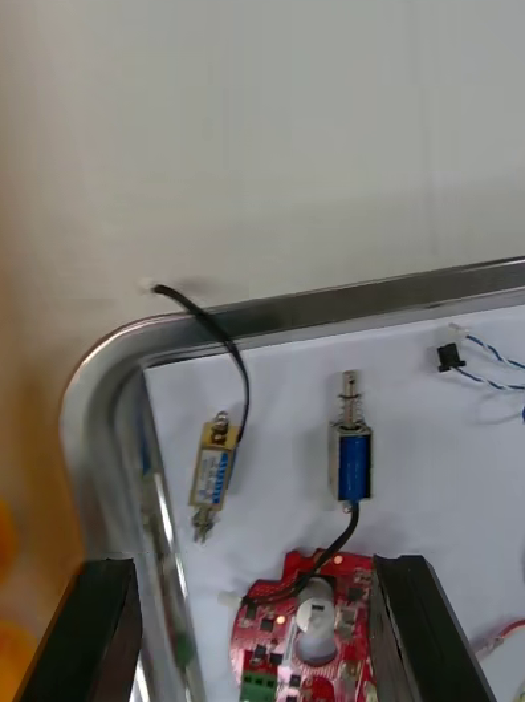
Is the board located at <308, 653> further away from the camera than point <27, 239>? Yep
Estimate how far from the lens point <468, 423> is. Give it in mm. 226 mm
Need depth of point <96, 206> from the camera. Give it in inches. 7.5 in
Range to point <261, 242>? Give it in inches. 7.9 in
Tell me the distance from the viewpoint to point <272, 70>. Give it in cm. 19.0 cm
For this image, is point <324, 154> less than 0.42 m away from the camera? Yep
